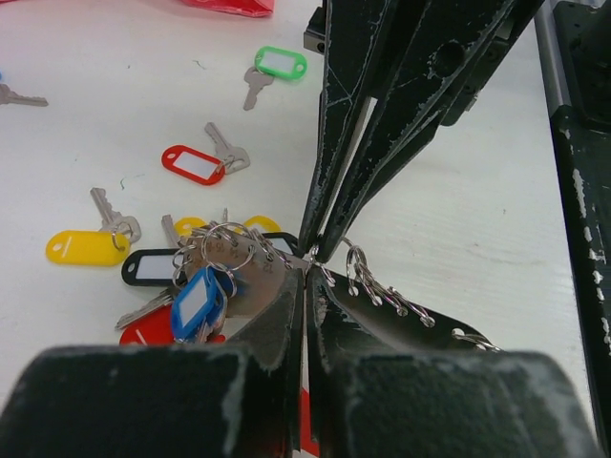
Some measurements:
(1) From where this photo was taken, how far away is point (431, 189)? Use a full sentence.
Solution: In camera coordinates, point (431, 189) has a depth of 26.9cm.
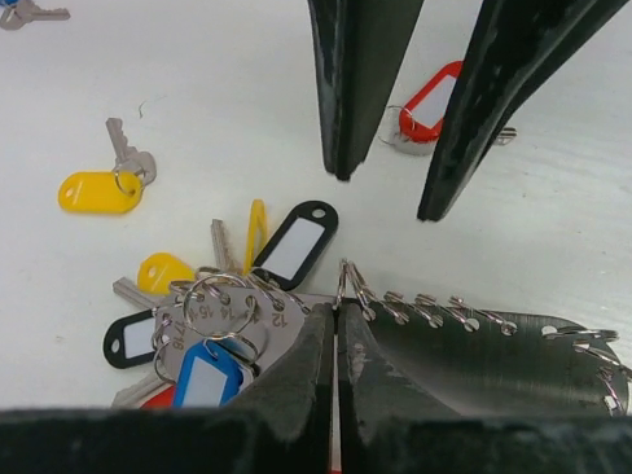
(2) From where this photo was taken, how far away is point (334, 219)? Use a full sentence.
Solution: In camera coordinates, point (334, 219) has a depth of 21.6cm.
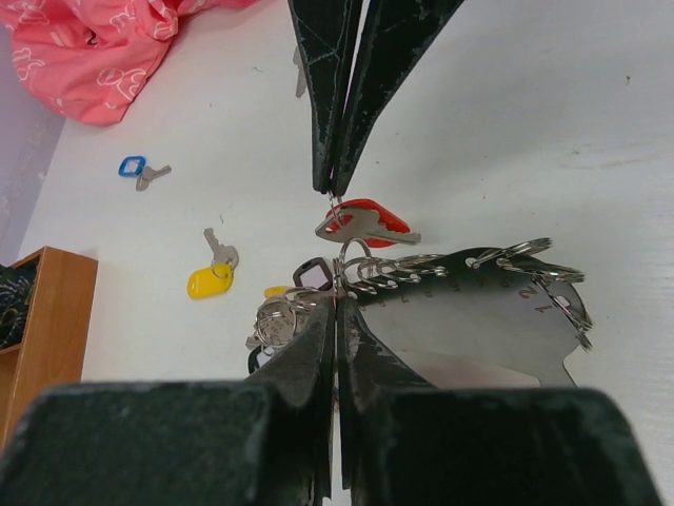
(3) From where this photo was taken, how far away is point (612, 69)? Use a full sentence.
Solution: In camera coordinates, point (612, 69) has a depth of 19.1cm.
